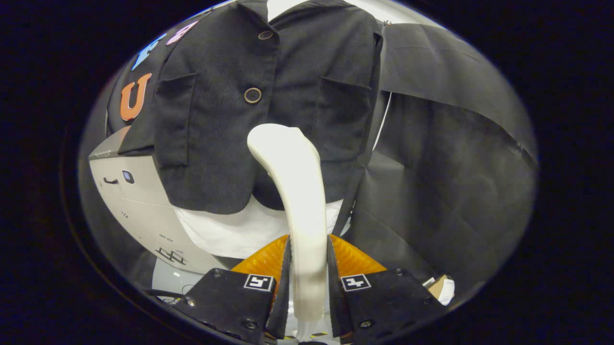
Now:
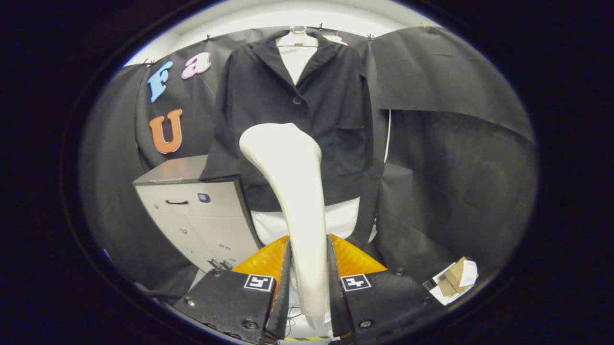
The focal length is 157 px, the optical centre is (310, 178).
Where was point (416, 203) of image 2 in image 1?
[400, 206]
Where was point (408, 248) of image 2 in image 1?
[381, 254]
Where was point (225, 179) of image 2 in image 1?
[140, 153]
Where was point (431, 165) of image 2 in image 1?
[430, 166]
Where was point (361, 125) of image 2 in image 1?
[367, 85]
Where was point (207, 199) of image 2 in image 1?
[131, 179]
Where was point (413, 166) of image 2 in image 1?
[405, 161]
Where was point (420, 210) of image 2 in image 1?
[404, 215]
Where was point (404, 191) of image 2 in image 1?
[388, 188]
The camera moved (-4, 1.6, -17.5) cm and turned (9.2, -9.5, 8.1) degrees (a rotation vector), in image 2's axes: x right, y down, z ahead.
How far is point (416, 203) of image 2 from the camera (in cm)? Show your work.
Same point in image 1: (400, 206)
Lens distortion: too large to triangulate
Depth ≈ 68.2 cm
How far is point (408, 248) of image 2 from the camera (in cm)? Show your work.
Same point in image 1: (381, 254)
Lens distortion: too large to triangulate
Depth ≈ 68.6 cm
